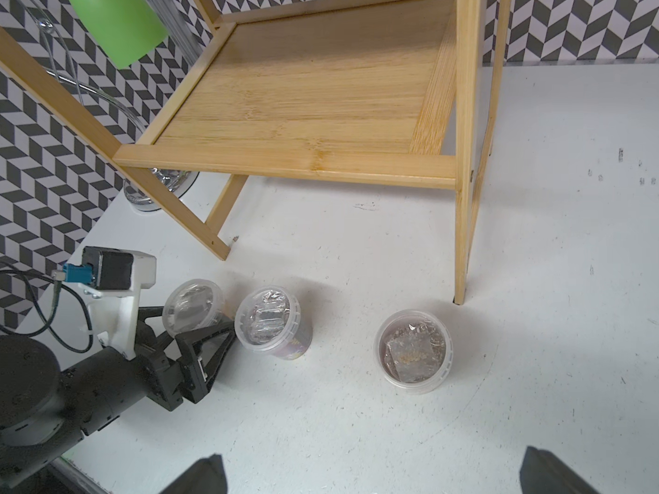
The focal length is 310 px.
(1) Does the lid at (194, 304) surpass 10 cm in width? (yes/no)
Solution: No
